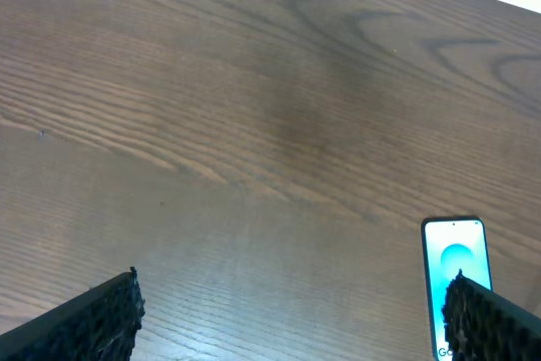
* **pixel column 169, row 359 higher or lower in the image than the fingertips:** lower
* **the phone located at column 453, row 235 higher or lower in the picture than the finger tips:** higher
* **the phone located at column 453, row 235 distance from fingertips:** 34.0 cm
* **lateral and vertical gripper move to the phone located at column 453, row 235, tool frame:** right: 18.3 cm, down: 15.2 cm
